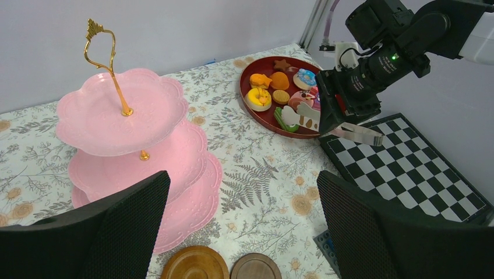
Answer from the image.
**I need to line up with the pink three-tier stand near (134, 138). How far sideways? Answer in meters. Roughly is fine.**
0.13 meters left, roughly.

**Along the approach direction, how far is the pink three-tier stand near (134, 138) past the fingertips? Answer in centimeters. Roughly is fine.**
Around 11 centimeters to go.

